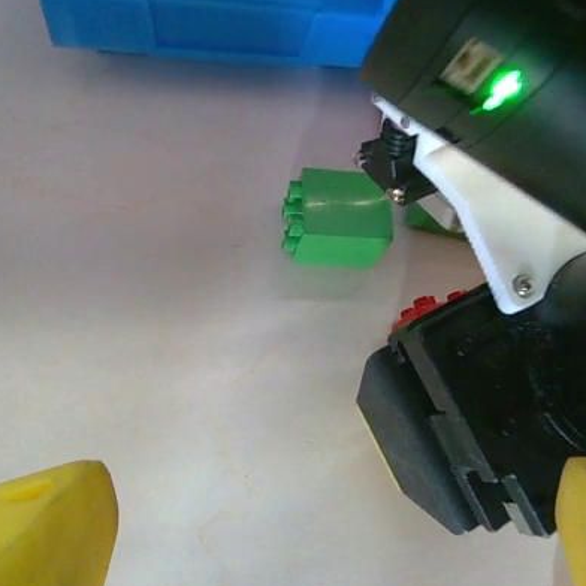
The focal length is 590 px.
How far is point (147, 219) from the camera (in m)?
0.259
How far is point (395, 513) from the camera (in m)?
0.236
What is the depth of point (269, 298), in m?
0.258
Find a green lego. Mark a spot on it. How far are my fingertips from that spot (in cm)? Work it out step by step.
Where the fingertips would meet: at (336, 490), depth ≈ 9.4 cm
Green lego: at (337, 216), depth ≈ 24.4 cm
Ahead = object depth - fingertip depth = 24.4 - 9.4 = 15.0 cm
Right of the fingertips ≈ 0.3 cm
Down from the fingertips ≈ -5.8 cm
Straight-line distance = √(ahead² + right² + down²) = √(15.0² + 0.3² + (-5.8)²) = 16.1 cm
